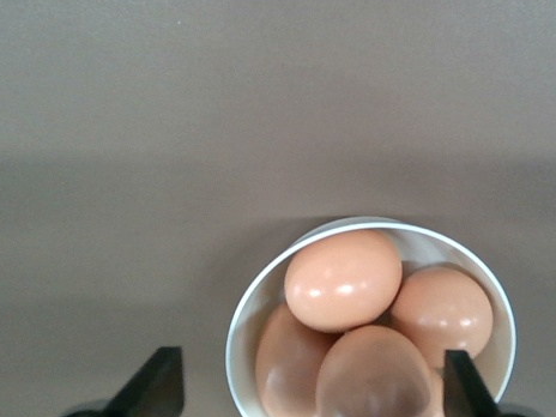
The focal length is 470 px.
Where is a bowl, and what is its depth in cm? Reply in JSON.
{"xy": [423, 247], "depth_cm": 20.3}
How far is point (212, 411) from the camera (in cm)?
24.1
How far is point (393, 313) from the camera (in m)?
0.193
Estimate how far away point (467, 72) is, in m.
0.209
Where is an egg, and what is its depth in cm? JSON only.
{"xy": [343, 279], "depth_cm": 17.7}
